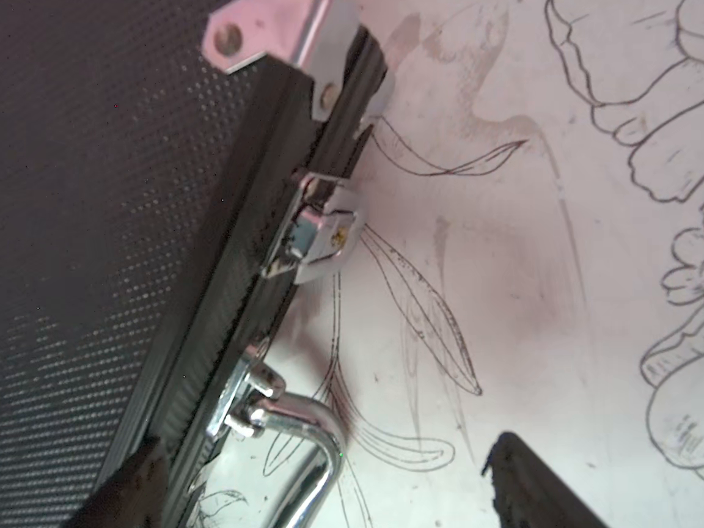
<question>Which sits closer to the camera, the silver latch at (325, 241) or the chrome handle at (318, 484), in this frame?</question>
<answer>silver latch</answer>
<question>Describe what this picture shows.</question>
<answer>A black textured case with shiny metal fittings rests on a pale surface decorated with line drawings of plants, with two dark gripper tips at the bottom edge.</answer>
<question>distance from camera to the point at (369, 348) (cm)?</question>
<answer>14.1</answer>
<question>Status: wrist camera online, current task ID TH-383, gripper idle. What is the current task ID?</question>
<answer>The current task ID is TH-383.</answer>
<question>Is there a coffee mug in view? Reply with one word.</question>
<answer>No</answer>
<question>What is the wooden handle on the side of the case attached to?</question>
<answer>The handle isn't wooden; it is shiny metal, and it is attached to the dark edge of the case.</answer>
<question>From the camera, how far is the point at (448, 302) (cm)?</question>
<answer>13.1</answer>
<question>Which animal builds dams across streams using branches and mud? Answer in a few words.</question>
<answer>The beaver</answer>
